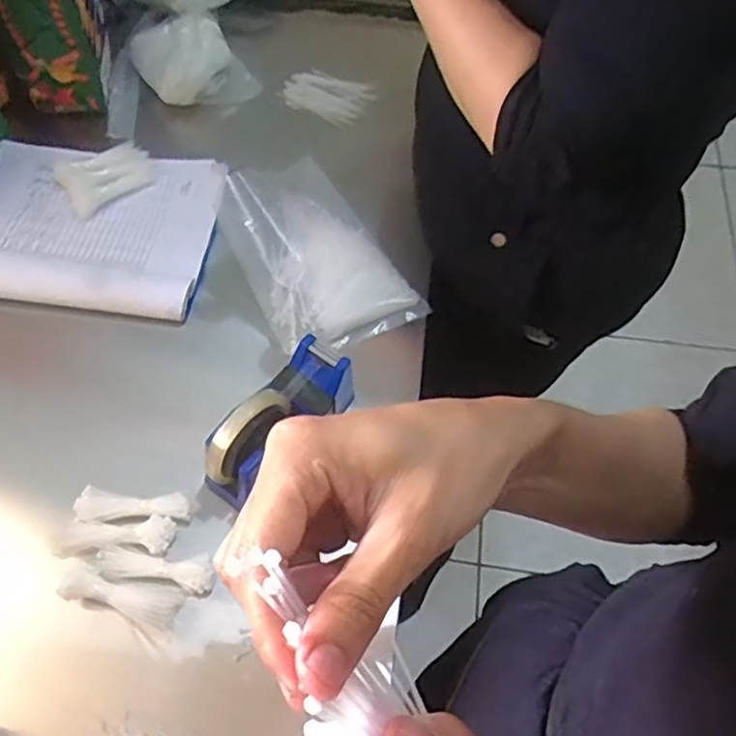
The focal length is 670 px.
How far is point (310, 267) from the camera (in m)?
0.671
